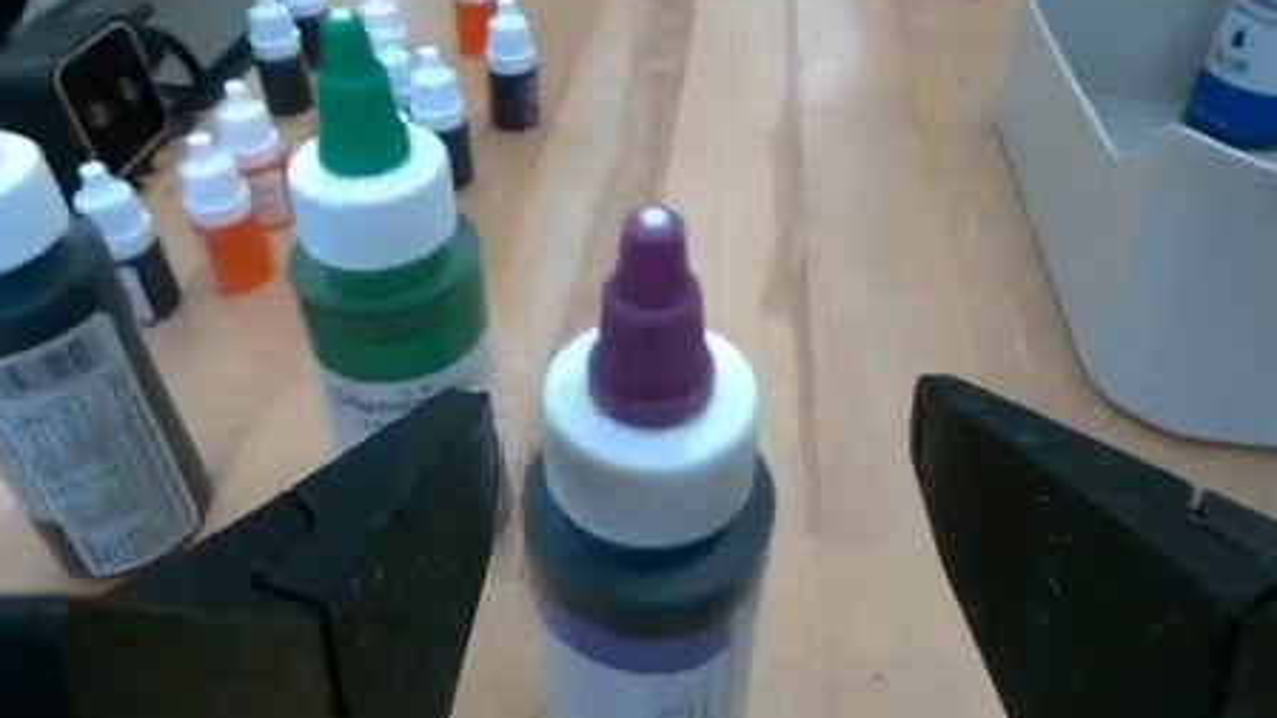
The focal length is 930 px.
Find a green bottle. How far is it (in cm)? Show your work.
Position in the image: (383, 263)
Endpoints: (298, 239), (456, 199)
Span in pixels = sqrt((456 - 298)**2 + (239 - 199)**2) = 163 px
Actual span ~ 2.7 cm
Distance = focal length * actual span / span in pixels = 930 * 2.7 / 163 = 15.4 cm
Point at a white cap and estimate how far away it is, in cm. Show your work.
Position in the image: (132, 232)
Endpoints: (80, 170), (145, 250)
Span in pixels = sqrt((145 - 80)**2 + (250 - 170)**2) = 103 px
Actual span ~ 2.6 cm
Distance = focal length * actual span / span in pixels = 930 * 2.6 / 103 = 23.5 cm
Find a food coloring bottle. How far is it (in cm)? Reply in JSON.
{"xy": [18, 314], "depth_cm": 15.7}
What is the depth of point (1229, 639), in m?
0.06
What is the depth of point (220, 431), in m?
0.23
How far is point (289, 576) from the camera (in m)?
0.06
